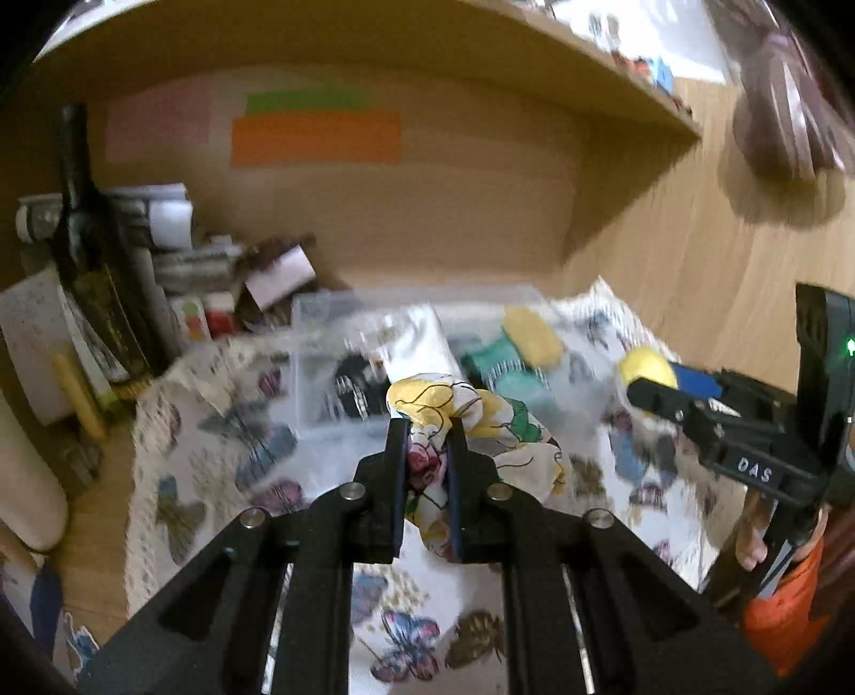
The length of the yellow sponge at (541,348) is about 80 mm.
In camera coordinates, the yellow sponge at (541,348) has a depth of 311 mm.
The camera depth at the butterfly-print cloth at (218,445) is 220 mm.
